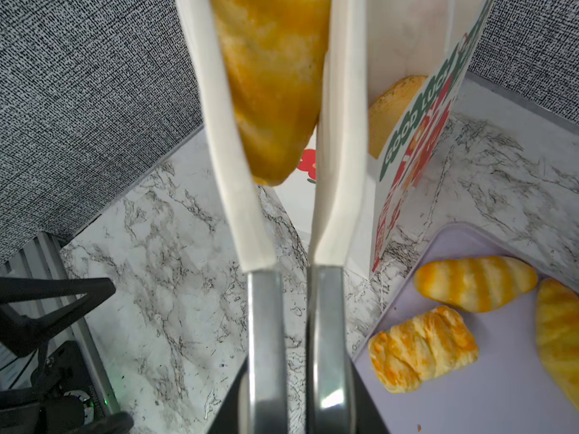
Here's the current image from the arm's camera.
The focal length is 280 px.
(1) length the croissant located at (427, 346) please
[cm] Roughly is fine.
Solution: Around 11 centimeters, longest side.
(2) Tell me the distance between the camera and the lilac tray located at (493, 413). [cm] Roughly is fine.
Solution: That's 29 centimeters.
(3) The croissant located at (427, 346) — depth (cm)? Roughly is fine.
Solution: About 29 centimeters from the camera.
